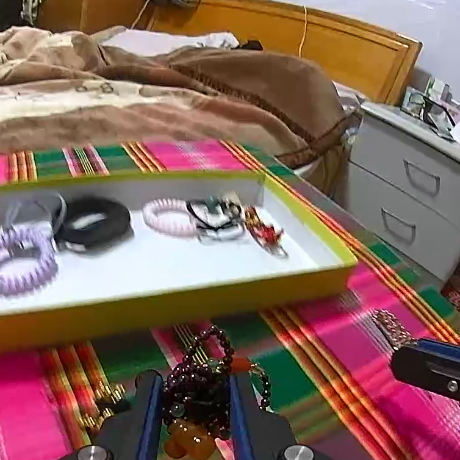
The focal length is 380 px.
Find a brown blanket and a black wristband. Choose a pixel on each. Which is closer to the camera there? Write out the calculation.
Brown blanket: pixel (23, 88), depth: about 80.3 cm
Black wristband: pixel (104, 232), depth: about 27.6 cm
Compare the depths: 27.6 < 80.3
Answer: black wristband
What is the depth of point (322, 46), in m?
1.149
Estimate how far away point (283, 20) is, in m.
1.222
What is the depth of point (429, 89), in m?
0.964
